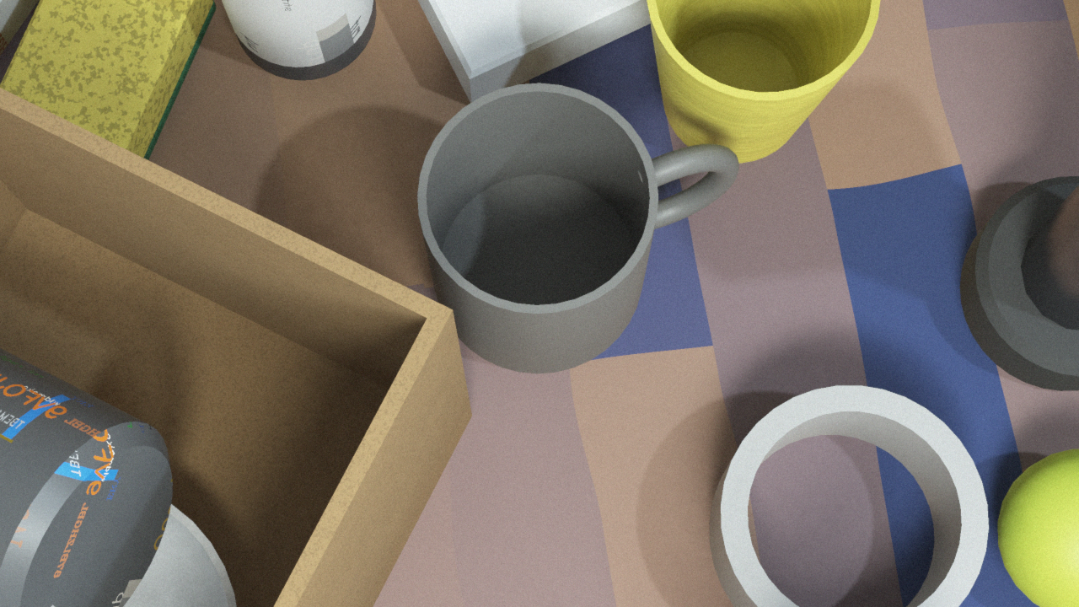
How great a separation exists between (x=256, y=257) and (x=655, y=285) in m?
0.193

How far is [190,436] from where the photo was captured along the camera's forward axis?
28.72 inches

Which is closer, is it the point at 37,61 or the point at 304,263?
the point at 304,263

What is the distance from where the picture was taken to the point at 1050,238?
671mm

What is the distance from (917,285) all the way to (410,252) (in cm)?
19.9

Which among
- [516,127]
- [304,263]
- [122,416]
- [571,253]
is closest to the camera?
[304,263]

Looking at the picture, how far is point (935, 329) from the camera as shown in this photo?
743 millimetres

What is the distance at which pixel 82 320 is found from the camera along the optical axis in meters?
0.741

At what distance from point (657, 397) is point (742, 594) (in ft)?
0.299

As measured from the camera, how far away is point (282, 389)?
28.90 inches

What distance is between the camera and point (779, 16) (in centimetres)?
74.7

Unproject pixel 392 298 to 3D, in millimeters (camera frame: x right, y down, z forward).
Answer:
(-44, -2, 571)

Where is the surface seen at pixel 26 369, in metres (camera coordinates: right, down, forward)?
(-0.171, 0.022, 0.637)

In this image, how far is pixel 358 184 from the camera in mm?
757

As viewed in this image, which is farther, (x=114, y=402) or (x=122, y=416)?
(x=114, y=402)

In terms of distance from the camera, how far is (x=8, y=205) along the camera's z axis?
0.733 meters

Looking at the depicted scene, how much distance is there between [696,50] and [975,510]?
8.55 inches

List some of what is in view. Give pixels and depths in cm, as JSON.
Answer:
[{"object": "cup", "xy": [754, 63], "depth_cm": 76.5}]
